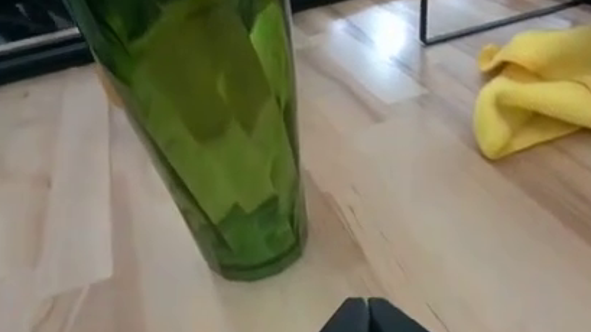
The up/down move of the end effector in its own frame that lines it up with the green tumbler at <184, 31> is 6.5 cm up.
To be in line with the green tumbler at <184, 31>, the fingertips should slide 6.1 cm left.
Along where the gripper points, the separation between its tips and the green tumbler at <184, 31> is 8.3 cm.
